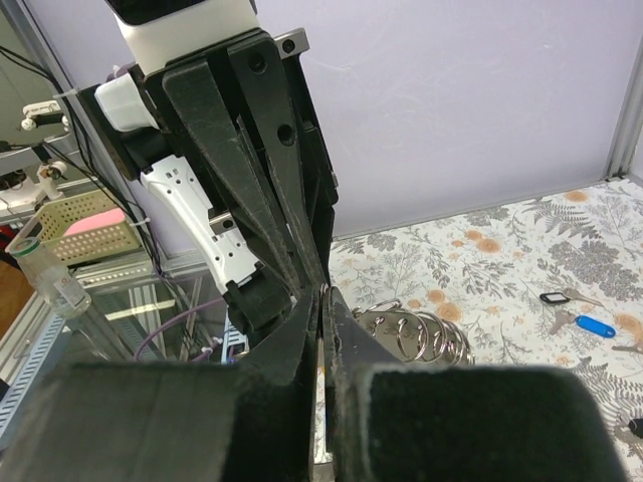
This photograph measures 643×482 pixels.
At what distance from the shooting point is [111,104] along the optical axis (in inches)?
16.60

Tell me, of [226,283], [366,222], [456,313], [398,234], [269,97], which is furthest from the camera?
[366,222]

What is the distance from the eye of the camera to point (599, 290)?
596 millimetres

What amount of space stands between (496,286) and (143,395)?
2.220 ft

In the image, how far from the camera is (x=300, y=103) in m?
0.207

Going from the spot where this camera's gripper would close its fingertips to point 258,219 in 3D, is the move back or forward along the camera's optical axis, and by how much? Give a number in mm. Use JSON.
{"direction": "forward", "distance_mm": 23}

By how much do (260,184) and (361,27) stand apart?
1.924 ft

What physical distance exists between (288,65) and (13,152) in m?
0.736

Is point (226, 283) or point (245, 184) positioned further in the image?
point (226, 283)

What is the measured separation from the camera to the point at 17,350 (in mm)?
728

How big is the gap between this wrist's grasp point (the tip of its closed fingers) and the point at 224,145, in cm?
7.7

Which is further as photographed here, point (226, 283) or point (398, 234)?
point (398, 234)

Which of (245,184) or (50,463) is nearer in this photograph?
(50,463)

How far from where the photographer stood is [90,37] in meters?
0.610

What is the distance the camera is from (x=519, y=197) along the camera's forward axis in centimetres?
88.3

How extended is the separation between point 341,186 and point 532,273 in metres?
0.396

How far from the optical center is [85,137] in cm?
68.3

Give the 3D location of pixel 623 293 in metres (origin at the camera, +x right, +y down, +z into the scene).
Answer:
(0.448, 0.072, 0.583)

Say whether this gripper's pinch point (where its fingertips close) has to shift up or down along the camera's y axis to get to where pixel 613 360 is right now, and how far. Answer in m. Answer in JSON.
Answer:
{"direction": "down", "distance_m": 0.132}

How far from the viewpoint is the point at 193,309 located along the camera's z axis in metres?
0.716

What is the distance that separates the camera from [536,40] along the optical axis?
2.258 feet

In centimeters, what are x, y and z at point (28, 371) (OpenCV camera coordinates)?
(-51.7, 21.9, 67.8)

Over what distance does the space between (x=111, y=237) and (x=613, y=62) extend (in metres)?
1.092

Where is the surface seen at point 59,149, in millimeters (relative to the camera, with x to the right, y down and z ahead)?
(-470, -171, 689)

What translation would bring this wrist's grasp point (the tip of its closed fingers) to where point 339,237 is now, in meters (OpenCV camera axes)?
(0.031, -0.036, 0.692)

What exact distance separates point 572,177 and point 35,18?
3.432 feet

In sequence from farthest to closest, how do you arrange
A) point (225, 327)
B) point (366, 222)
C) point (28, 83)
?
point (28, 83) > point (366, 222) > point (225, 327)
